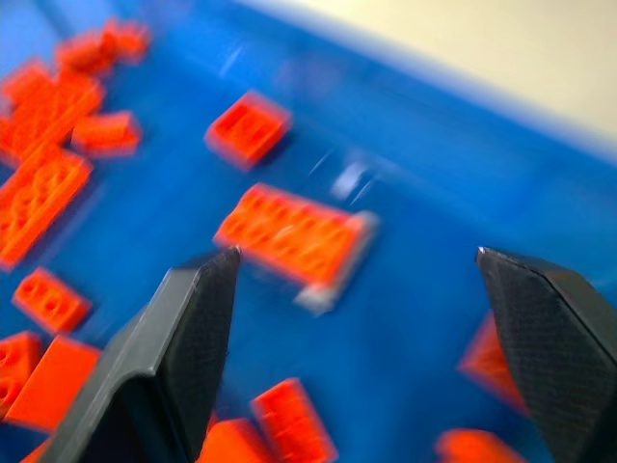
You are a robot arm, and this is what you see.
Who's farther from the camera here, the pale cylinder seen at (332, 283) or the spot at pixel (467, 109)? Tell me briefly. the pale cylinder seen at (332, 283)
From where this photo was taken, how far away is the spot at pixel (601, 165)? Give it in centimeters. Tell me briefly. About 11.6 centimetres from the camera.
Compare the depth of the spot at pixel (35, 106) and the spot at pixel (91, 240); which is closer to the camera? Tell me briefly. The spot at pixel (91, 240) is in front.
Camera-wise, the spot at pixel (536, 381) or the spot at pixel (253, 140), which is closer? Tell me briefly. The spot at pixel (536, 381), it seems.
Distance between the pale cylinder seen at (332, 283) and the spot at pixel (100, 110) please
Give it in centimeters. Tell me briefly. Roughly 17.4 centimetres in a straight line.
Please tell me the depth of the spot at pixel (100, 110) as seen from the camera. Give it in centimeters. Tell me briefly. The camera is 22.3 centimetres from the spot at pixel (100, 110).
Please give distance of the spot at pixel (91, 240) from the spot at pixel (35, 106). Give it in centimeters. Tell me briefly. About 10.3 centimetres, straight-line.
